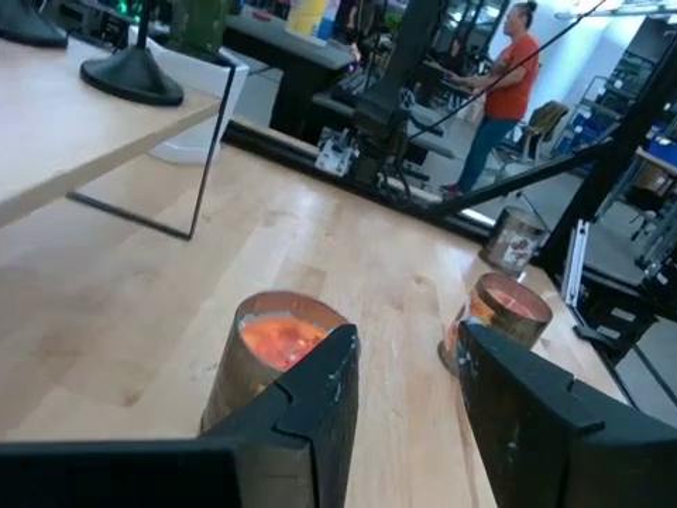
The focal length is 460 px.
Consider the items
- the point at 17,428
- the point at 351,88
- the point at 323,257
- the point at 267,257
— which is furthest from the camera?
the point at 351,88

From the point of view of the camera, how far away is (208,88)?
1.885ft

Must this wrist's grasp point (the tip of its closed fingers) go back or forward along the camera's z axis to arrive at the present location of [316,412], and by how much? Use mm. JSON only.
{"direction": "back", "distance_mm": 44}

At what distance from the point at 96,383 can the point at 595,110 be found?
16.382 ft

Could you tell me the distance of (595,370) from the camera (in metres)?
0.548

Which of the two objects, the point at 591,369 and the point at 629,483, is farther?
the point at 591,369

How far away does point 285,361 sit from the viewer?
0.269 metres

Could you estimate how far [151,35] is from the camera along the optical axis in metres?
0.596

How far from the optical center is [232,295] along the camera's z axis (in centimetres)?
42.0

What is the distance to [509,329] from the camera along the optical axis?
1.299 ft

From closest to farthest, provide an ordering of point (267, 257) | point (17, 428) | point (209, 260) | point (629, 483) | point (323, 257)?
point (629, 483)
point (17, 428)
point (209, 260)
point (267, 257)
point (323, 257)

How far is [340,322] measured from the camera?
294 mm

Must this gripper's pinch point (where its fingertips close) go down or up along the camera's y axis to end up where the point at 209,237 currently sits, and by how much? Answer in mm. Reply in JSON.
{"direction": "up", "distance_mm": 37}

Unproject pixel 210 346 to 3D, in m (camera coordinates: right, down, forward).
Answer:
(-0.098, 0.071, 0.356)

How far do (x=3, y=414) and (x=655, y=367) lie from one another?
337.7 cm

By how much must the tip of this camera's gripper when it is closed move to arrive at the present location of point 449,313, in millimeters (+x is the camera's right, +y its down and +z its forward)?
(117, 51, 429)

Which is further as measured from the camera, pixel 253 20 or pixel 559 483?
pixel 253 20

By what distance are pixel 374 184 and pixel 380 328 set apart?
0.388 m

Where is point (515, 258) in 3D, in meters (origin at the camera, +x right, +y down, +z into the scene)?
(0.279, 0.008, 0.706)

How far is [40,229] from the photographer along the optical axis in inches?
15.86

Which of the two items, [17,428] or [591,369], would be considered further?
[591,369]

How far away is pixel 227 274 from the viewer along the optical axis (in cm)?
44.6

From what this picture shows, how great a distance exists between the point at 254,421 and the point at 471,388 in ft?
0.163

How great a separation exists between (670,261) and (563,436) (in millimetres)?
953

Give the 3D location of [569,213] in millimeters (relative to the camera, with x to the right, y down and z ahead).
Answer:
(400, -70, 770)

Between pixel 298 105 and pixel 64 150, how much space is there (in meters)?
0.930

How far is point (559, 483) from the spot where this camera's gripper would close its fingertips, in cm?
5.2
